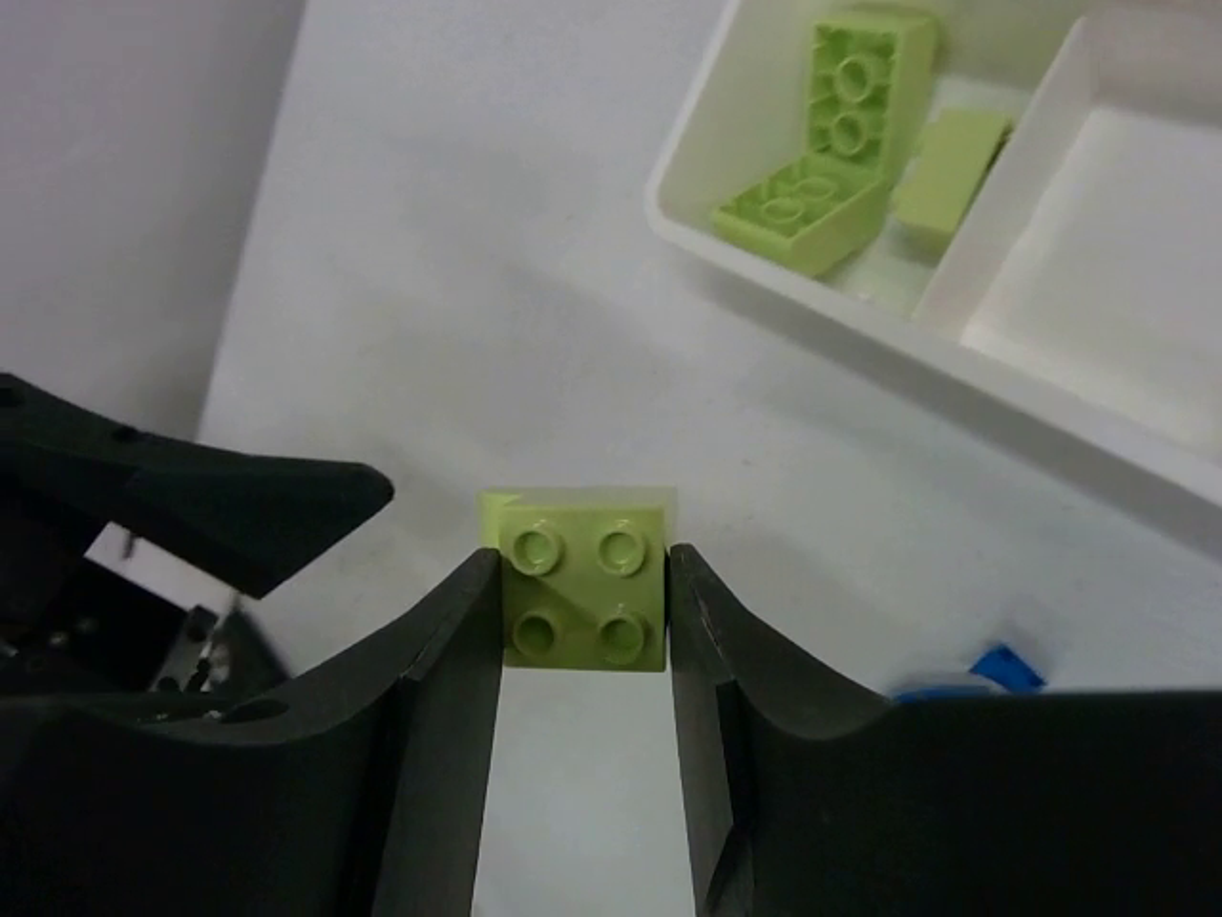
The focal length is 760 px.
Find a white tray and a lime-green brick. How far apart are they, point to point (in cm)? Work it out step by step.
White tray: pixel (1066, 304), depth ≈ 21.1 cm
Lime-green brick: pixel (961, 144), depth ≈ 19.9 cm
Gap in the image plane ≈ 5.3 cm
Depth gap = 21.1 − 19.9 = 1.2 cm
Straight-line distance = √(gap in the image plane² + depth gap²) = √(5.3² + 1.2²) = 5.4 cm
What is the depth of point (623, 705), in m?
0.31
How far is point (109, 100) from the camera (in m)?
0.54
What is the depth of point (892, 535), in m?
0.24
